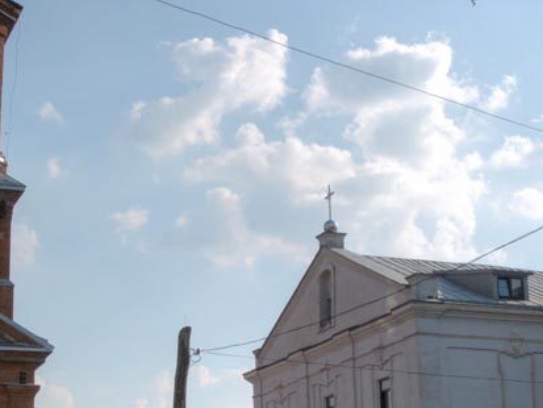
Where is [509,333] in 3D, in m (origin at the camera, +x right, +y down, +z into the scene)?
(7.27, 3.96, 37.09)

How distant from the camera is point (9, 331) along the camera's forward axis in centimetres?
3787

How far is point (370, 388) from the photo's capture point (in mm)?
38433

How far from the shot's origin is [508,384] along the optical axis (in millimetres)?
36665

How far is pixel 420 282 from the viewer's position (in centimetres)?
3681

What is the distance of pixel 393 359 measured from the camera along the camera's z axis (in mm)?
37162

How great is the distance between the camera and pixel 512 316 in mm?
37072

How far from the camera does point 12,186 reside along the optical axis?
3960 cm

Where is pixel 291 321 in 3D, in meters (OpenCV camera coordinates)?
(0.73, 4.28, 44.77)

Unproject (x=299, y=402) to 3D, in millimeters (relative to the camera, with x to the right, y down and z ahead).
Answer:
(983, 7006, 43477)

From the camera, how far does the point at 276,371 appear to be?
45.3 meters

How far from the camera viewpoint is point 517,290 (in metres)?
38.3
